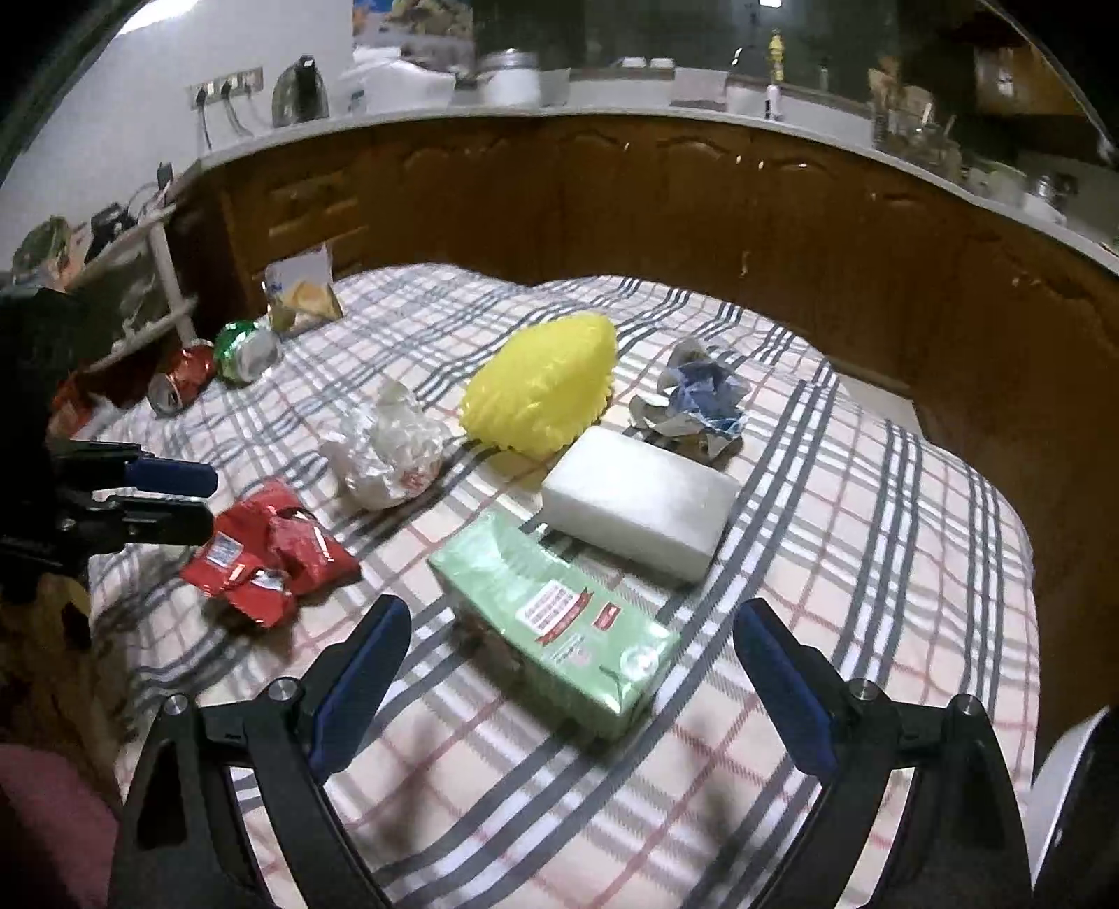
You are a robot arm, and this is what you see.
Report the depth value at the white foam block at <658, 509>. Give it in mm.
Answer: 178
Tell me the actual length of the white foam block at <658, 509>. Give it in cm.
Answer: 7.8
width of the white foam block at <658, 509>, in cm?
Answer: 5.3
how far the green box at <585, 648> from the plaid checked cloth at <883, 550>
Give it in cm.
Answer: 17.7
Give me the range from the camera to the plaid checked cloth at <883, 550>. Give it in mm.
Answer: 185
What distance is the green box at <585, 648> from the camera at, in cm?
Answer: 11.9
